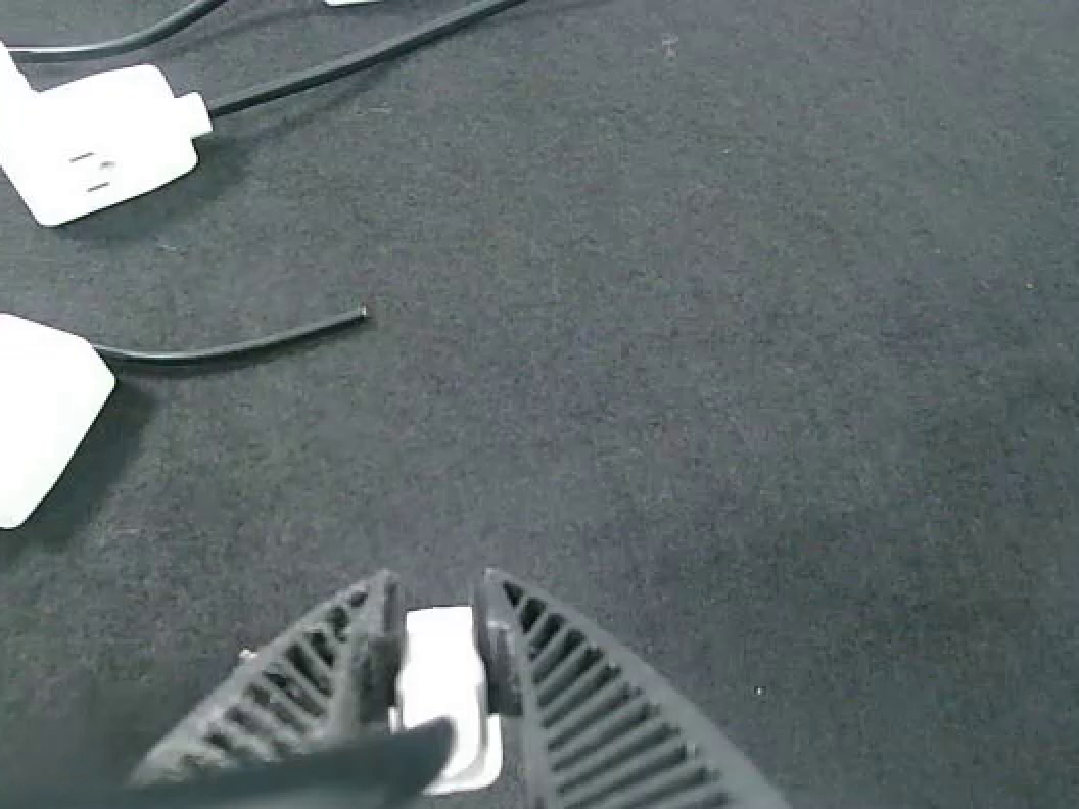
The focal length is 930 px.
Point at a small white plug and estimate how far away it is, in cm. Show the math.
Location: (86, 144)
Opposite edges: (70, 219), (97, 74)
Size in pixels = √((97 - 70)² + (219 - 74)²) = 147 px
Physical size ≈ 4.0 cm
Distance = focal length × physical size / size in pixels = 930 × 4.0 / 147 = 25.3 cm
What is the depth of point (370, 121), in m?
0.276
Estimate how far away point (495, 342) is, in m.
0.243
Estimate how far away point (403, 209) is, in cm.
26.3
